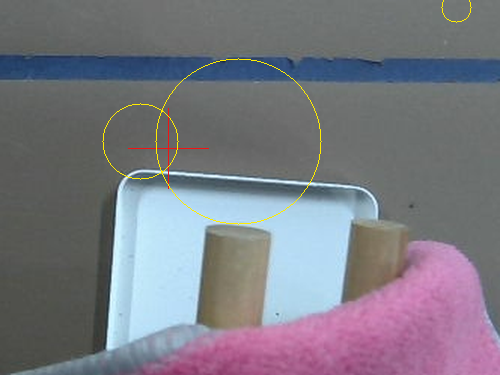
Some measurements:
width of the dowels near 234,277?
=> Around 1.5 cm, I'd say.
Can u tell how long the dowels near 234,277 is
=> I'd say 2.3 cm.
